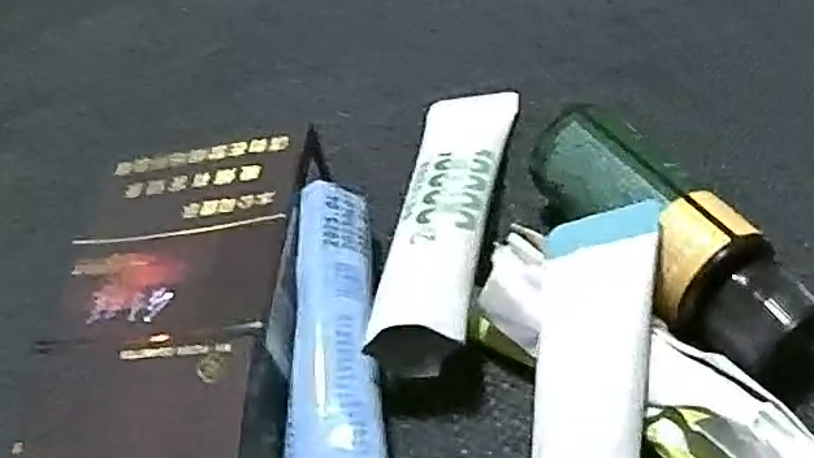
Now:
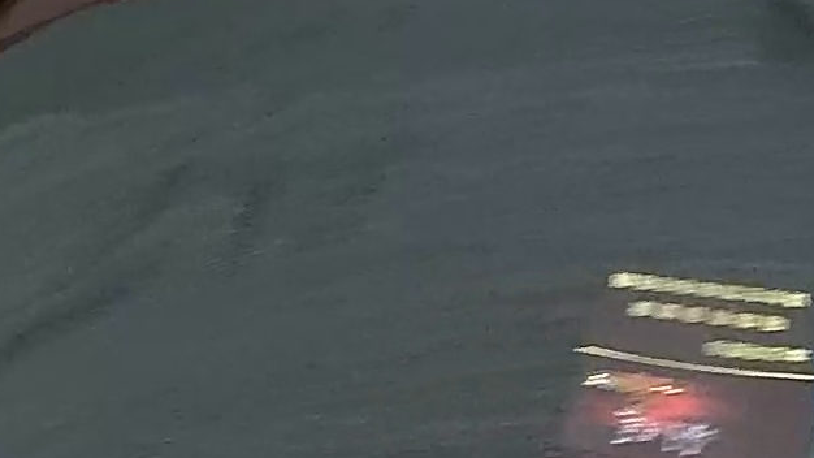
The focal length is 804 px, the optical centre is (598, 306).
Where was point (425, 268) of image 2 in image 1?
[13, 209]
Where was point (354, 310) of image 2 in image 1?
out of view
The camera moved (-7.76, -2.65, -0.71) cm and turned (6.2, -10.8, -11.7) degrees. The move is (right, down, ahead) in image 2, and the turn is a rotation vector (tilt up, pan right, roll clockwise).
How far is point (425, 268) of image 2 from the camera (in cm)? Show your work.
Same point in image 1: (13, 209)
Lens distortion: too large to triangulate
Depth by eye ≈ 23.1 cm
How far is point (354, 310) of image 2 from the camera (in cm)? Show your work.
Same point in image 1: out of view, so can't triangulate
Depth by eye ≈ 21.9 cm
